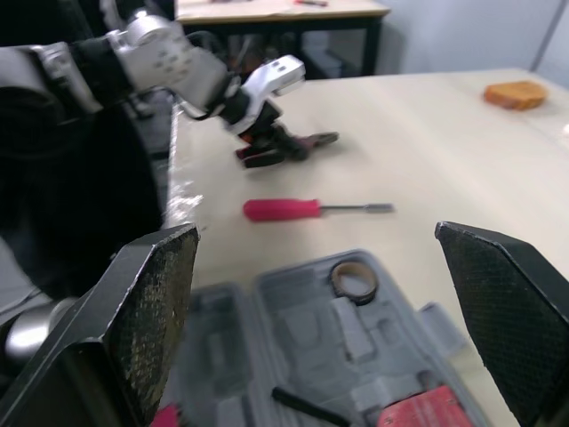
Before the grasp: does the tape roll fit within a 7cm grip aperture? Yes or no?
yes

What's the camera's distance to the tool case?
27.1cm

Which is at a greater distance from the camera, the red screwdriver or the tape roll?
the red screwdriver

